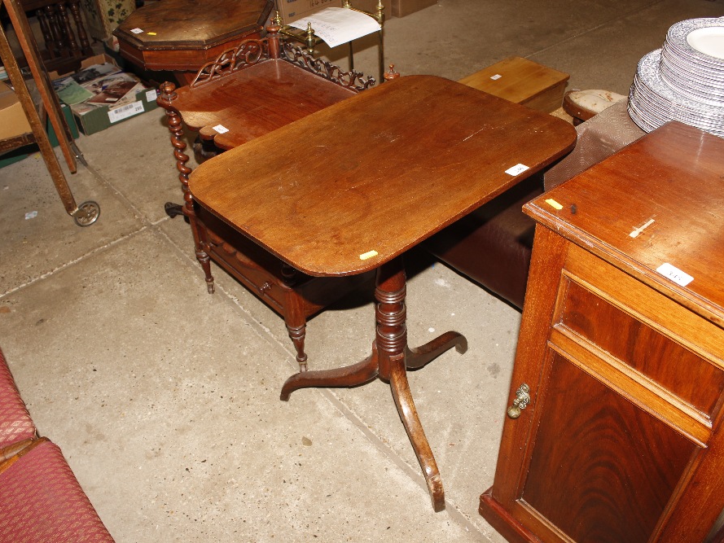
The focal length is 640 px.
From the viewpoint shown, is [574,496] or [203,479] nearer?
[574,496]

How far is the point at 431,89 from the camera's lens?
2.05 metres

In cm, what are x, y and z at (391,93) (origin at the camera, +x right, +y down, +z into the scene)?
(9, -57, 204)

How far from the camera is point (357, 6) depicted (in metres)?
4.86

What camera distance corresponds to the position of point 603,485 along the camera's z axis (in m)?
1.47

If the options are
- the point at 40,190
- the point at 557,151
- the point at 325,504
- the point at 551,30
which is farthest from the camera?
the point at 551,30

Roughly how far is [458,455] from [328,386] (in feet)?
1.64

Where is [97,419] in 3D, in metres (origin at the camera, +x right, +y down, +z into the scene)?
(-0.95, 0.53, 2.32)

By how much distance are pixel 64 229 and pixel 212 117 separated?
1.31m

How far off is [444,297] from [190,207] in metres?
1.11

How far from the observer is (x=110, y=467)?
2167 mm

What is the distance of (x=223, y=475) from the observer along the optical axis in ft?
6.96

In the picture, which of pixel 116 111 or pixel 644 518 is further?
pixel 116 111

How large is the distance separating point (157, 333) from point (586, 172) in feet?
6.30

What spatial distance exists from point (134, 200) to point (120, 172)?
322 mm

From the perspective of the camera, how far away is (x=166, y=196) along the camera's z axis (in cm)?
338

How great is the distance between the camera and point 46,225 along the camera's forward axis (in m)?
3.24

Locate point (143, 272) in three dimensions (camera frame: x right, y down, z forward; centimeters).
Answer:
(-100, 0, 294)

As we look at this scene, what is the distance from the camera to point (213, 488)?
2082 millimetres

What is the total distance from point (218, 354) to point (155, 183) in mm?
1353

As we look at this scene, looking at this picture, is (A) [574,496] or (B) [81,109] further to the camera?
(B) [81,109]

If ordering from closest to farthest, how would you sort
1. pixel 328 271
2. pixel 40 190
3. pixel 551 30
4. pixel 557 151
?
pixel 328 271 → pixel 557 151 → pixel 40 190 → pixel 551 30

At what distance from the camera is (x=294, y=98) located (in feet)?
8.06
